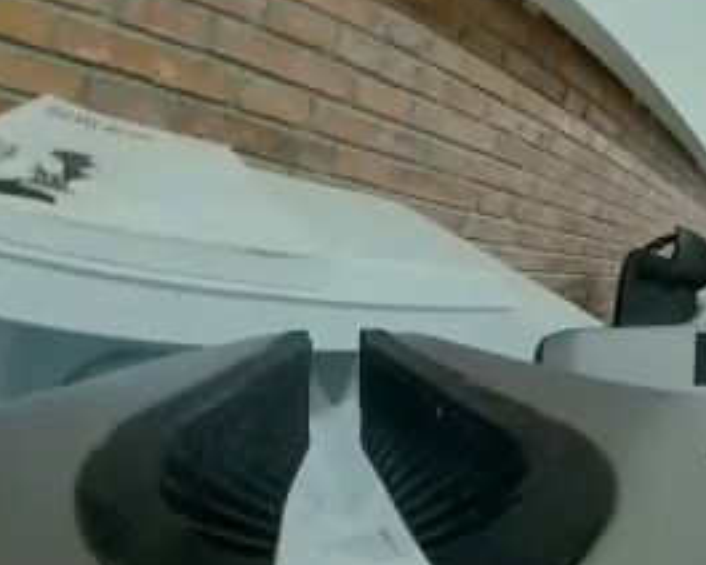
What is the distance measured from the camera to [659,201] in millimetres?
1365

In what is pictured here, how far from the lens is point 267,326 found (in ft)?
0.64

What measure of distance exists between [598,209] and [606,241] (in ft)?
0.56

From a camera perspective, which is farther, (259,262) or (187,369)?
(259,262)

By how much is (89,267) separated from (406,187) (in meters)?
0.62

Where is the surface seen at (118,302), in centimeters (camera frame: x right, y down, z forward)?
(-9.5, 1.3, 15.7)

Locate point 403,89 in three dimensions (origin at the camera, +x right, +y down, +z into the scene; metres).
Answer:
(0.088, -0.312, 0.607)

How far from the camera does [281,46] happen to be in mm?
481

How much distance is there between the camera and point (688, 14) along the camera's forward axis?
29.22 inches

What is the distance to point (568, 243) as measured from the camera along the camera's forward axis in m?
1.09

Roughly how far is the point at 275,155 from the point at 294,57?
0.487ft

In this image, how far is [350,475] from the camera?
35.1 centimetres

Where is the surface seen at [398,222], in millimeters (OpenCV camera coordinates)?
(46, -58, 405)

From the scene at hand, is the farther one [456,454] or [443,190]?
[443,190]

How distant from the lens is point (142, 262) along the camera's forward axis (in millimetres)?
155

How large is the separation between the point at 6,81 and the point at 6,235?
1.381 feet

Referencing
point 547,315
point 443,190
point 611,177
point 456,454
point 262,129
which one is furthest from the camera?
point 611,177

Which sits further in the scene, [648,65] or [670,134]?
[670,134]

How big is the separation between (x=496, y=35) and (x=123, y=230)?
0.76m

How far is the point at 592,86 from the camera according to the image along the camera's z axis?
2.792ft

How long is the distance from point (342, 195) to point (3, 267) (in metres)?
0.33

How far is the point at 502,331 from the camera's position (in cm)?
29.1

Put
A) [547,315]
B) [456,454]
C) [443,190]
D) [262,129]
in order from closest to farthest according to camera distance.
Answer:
1. [456,454]
2. [547,315]
3. [262,129]
4. [443,190]
